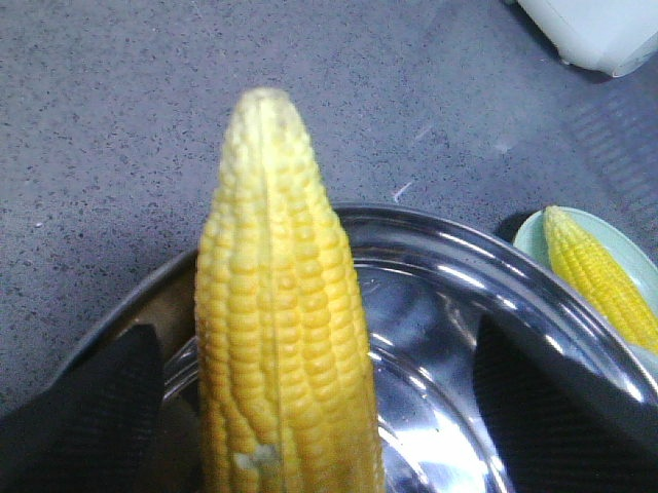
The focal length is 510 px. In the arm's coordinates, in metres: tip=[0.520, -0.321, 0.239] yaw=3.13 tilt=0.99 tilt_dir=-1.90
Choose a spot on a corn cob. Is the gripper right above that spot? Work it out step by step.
Corn cob: at (286, 385)
Going straight down, the gripper lands at: (319, 352)
Gap right in the picture ~ -0.009 m
Gap up in the picture ~ -0.009 m
Picture right, in the arm's axes = (cos(yaw), sin(yaw)) = (cos(3.13), sin(3.13)) = (-1.000, 0.012)
Picture up, in the arm's axes = (-sin(yaw), cos(yaw)) = (-0.012, -1.000)
Move = gap right * picture right + gap up * picture up = -0.009 * (-1.000, 0.012) + (-0.009) * (-0.012, -1.000) = (0.009, 0.009) m
New position = tip + move = (0.520, -0.321) + (0.009, 0.009) = (0.529, -0.312) m
Distance to move = sqrt(0.009**2 + 0.009**2) = 0.013 m
Lined up (within 0.02 m)? 0.013 < 0.02, so yes
